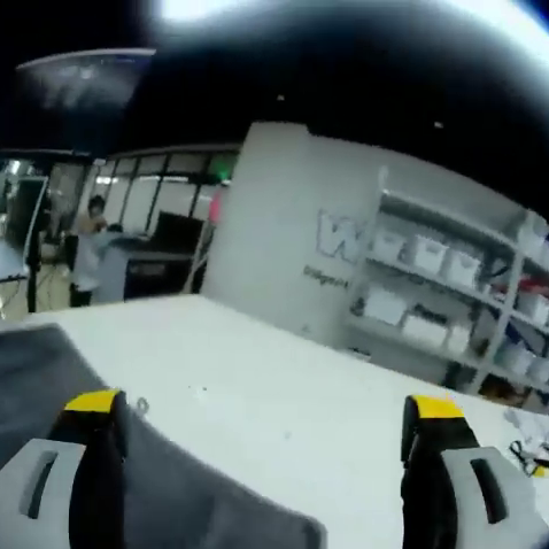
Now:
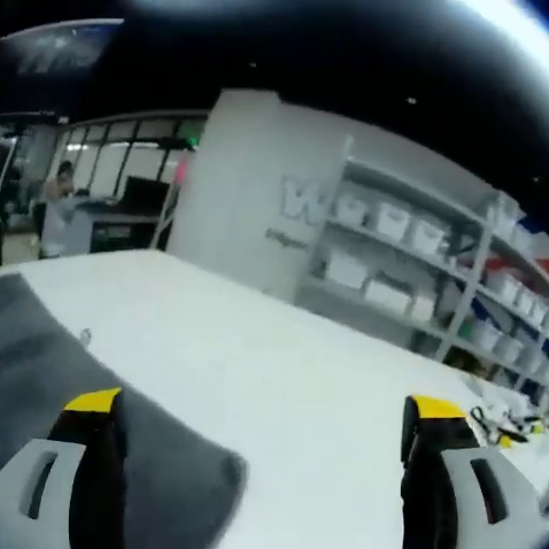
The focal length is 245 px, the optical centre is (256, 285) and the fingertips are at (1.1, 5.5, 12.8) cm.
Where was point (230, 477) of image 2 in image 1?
[310, 540]
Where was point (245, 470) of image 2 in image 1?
[323, 532]
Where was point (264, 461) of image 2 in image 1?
[325, 517]
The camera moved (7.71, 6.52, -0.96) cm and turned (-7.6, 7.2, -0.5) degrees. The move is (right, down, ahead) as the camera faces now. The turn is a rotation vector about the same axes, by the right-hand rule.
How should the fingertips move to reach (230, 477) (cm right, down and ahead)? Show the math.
Match in image 1: (310, 540)
Lens distortion: too large to triangulate
Estimated depth ~ 22.5 cm
Right of the camera ~ -3.2 cm
Down from the camera ~ 22.9 cm
Offset = (right, down, depth) - fingertips = (-3.2, 22.9, 22.5) - (1.1, 5.5, 12.8) = (-4.3, 17.4, 9.7) cm
Is that point where the fingertips would close? no
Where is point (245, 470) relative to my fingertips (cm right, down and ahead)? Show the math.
Match in image 1: (323, 532)
Lens distortion: too large to triangulate
Estimated depth ~ 24.1 cm
Right of the camera ~ -1.4 cm
Down from the camera ~ 23.1 cm
Offset = (right, down, depth) - fingertips = (-1.4, 23.1, 24.1) - (1.1, 5.5, 12.8) = (-2.5, 17.6, 11.3) cm
Is that point where the fingertips would close? no
